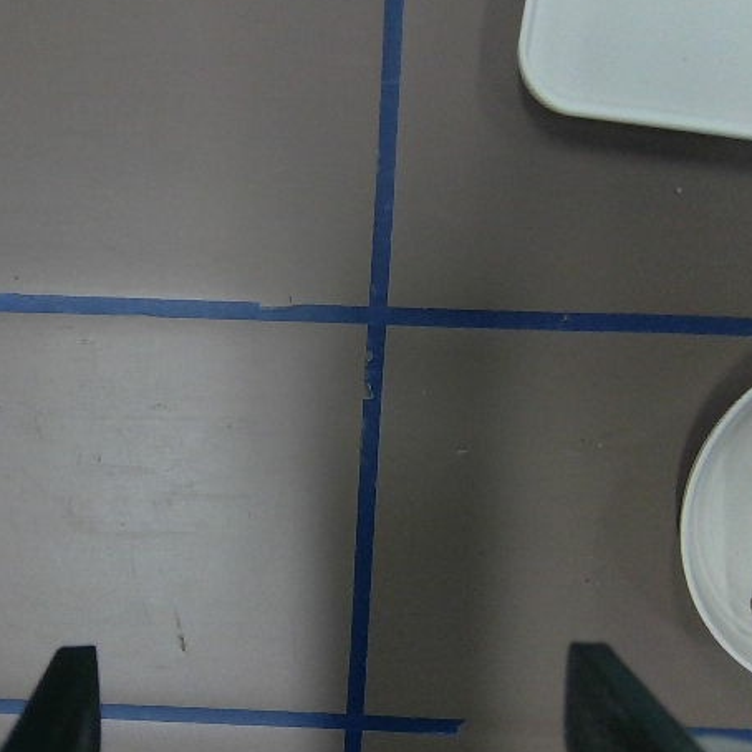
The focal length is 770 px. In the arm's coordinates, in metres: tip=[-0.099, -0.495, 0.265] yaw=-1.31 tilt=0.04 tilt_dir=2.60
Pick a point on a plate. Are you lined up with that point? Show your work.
Plate: pixel (719, 509)
Going straight down, the gripper lands at: (304, 424)
Error right in the image ≈ 0.229 m
Error up in the image ≈ -0.048 m
Image right, in the arm's axes = (cos(yaw), sin(yaw)) = (cos(-1.31), sin(-1.31)) = (0.258, -0.966)
Image up, in the arm's axes = (-sin(yaw), cos(yaw)) = (0.966, 0.258)
Move = error right * image right + error up * image up = 0.229 * (0.258, -0.966) + (-0.048) * (0.966, 0.258) = (0.013, -0.234) m
Target = tip + move = (-0.099, -0.495) + (0.013, -0.234) = (-0.086, -0.729) m
Distance to move = sqrt(0.013^2 + (-0.234)^2) = 0.234 m
Lined up (within 0.02 m)? 0.234 >= 0.02, so no
